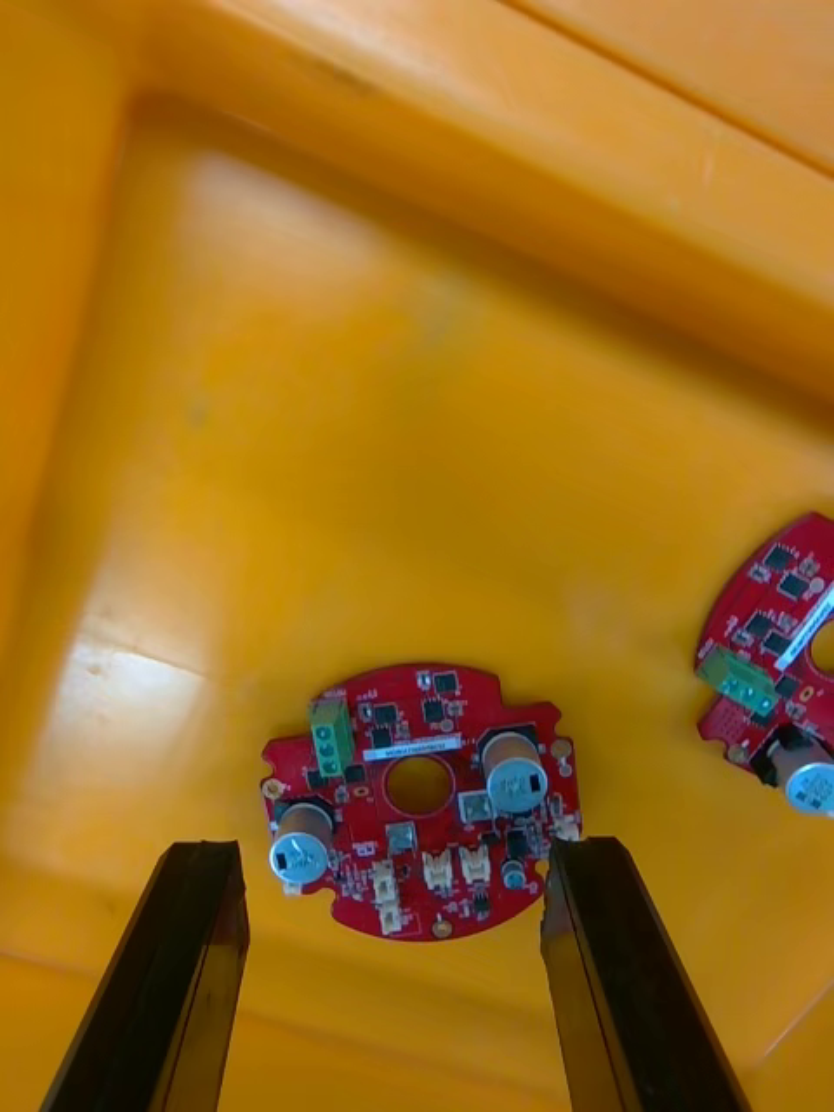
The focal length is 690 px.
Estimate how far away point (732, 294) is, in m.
0.111
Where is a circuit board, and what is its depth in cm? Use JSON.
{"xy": [499, 793], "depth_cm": 18.0}
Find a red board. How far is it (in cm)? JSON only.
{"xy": [364, 820], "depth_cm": 20.0}
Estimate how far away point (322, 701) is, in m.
0.191
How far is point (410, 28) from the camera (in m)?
0.086
